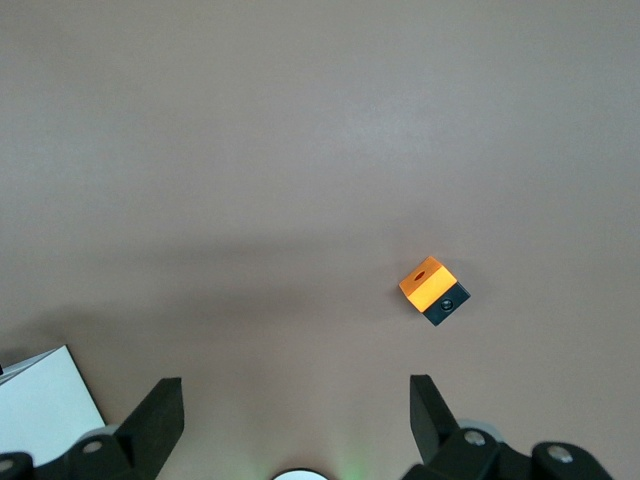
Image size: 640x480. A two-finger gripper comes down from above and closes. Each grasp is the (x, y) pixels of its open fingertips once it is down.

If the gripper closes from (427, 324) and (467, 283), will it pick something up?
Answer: Yes

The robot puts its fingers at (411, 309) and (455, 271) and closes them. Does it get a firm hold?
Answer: Yes

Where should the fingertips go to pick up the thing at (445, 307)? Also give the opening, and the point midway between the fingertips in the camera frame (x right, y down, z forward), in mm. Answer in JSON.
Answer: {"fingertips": [[412, 310], [455, 271]], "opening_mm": 90, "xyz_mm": [173, 77, 600]}

